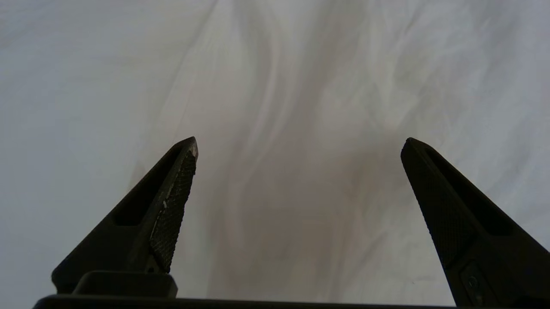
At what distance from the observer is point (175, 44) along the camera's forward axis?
0.174m
